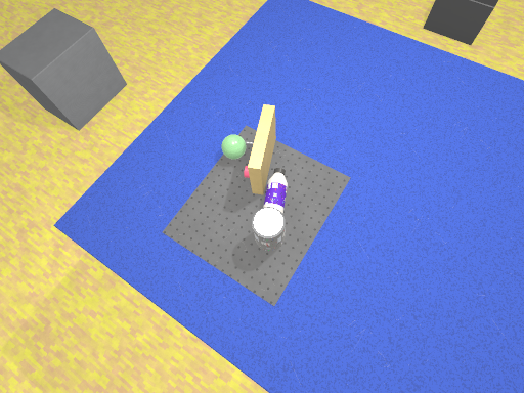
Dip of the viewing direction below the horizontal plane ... 65°
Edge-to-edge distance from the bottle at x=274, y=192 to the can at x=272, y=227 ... 0.018 m
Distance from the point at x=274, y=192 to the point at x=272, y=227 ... 0.126 m
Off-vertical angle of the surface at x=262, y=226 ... 89°
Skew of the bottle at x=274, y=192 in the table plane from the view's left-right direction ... 80°
